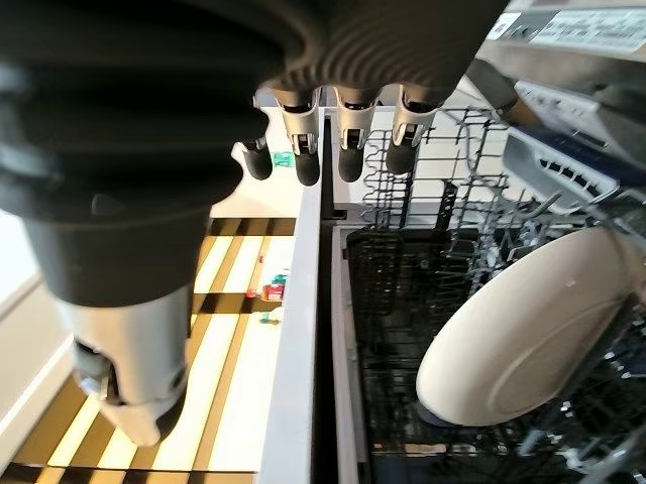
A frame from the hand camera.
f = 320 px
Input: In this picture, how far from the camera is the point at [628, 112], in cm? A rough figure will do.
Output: 20 cm
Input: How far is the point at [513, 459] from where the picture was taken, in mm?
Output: 279 mm
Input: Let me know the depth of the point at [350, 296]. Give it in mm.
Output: 389 mm
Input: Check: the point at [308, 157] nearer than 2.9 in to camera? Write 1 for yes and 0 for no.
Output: 0
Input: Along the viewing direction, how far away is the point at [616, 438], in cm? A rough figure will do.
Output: 22 cm
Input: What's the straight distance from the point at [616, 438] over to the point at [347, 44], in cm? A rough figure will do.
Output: 30 cm
